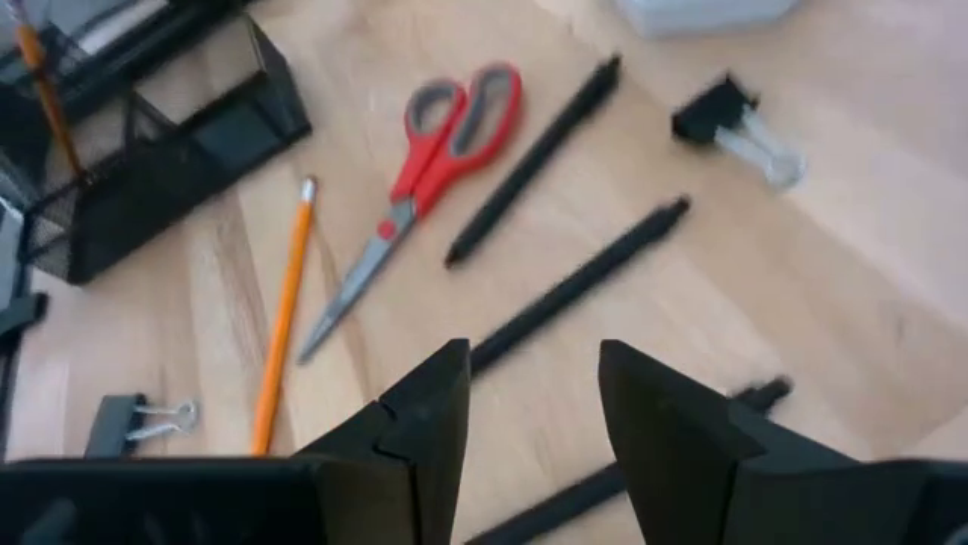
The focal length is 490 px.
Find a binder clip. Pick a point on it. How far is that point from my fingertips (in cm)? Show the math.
Where the fingertips would meet: at (534, 357), depth ≈ 10.9 cm
Binder clip: at (711, 121), depth ≈ 21.5 cm
Ahead = object depth - fingertip depth = 21.5 - 10.9 = 10.6 cm
Right of the fingertips ≈ 8.9 cm
Down from the fingertips ≈ -8.5 cm
Straight-line distance = sqrt(ahead^2 + right^2 + down^2) = sqrt(10.6^2 + 8.9^2 + (-8.5)^2) = 16.2 cm
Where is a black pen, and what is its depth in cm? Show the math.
Location: (596, 90)
Edges: (450, 266), (619, 61)
Apparent size = sqrt((619 - 450)^2 + (266 - 61)^2) = 266 px
Actual size ≈ 14.2 cm
Depth = focal length * actual size / apparent size = 490 * 14.2 / 266 = 26.2 cm
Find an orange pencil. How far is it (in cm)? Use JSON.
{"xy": [266, 406], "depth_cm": 23.6}
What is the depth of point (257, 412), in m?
0.236
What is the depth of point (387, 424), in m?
0.067
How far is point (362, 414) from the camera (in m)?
0.071
